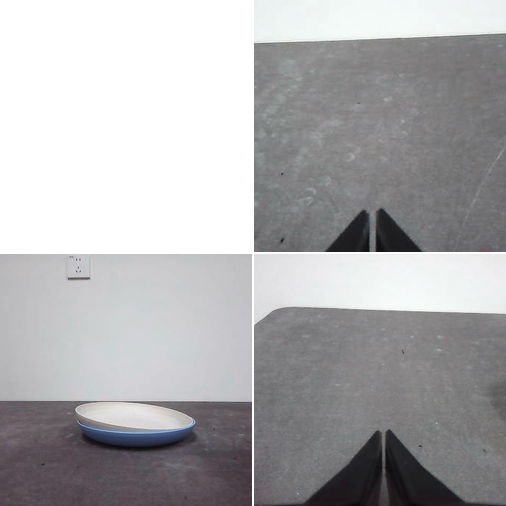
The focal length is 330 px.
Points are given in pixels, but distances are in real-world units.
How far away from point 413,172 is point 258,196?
0.151 meters

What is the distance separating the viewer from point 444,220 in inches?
10.87

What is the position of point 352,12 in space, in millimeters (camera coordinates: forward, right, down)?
(691, -56, -230)

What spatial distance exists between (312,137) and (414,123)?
0.125 meters

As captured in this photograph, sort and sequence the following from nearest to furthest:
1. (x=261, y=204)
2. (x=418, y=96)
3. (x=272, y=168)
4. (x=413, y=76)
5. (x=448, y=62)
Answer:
(x=261, y=204)
(x=272, y=168)
(x=418, y=96)
(x=413, y=76)
(x=448, y=62)

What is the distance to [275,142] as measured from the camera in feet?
1.278

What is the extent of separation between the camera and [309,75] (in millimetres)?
563

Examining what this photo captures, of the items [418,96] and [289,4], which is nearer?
[418,96]

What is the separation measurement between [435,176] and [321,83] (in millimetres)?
282

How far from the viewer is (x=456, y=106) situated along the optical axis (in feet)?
1.460

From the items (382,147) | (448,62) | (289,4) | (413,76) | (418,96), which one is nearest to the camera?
(382,147)

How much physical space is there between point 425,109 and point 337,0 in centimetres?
36.1

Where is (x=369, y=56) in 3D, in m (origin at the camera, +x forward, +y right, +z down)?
(0.624, -0.019, -0.129)

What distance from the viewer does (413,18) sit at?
689mm

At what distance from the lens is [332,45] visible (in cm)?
69.2

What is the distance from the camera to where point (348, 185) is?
0.317 m

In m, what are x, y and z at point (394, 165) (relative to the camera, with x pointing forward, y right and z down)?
(0.340, 0.014, 0.041)

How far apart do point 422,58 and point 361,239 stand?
533 mm

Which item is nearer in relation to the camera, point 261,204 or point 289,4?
point 261,204

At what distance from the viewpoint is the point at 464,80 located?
51.4 centimetres

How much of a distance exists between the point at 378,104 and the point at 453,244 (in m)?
0.246

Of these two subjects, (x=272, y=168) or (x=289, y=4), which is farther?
(x=289, y=4)

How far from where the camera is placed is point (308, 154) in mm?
364
